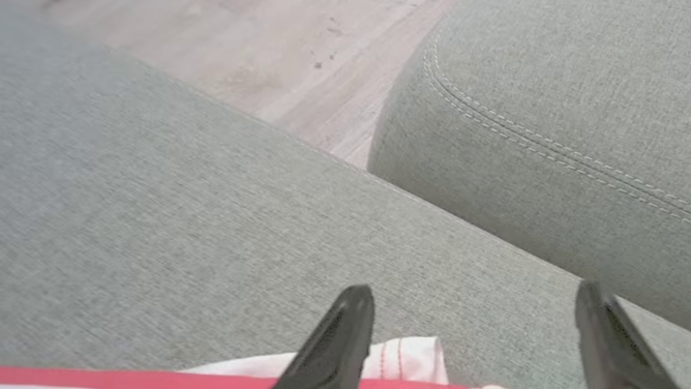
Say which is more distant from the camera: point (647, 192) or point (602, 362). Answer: point (647, 192)
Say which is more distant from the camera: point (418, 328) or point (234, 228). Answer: point (234, 228)
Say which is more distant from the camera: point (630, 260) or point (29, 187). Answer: point (630, 260)
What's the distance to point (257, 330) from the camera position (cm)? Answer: 17.8
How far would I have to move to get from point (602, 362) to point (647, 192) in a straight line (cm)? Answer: 22.2
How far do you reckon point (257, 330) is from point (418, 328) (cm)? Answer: 5.4
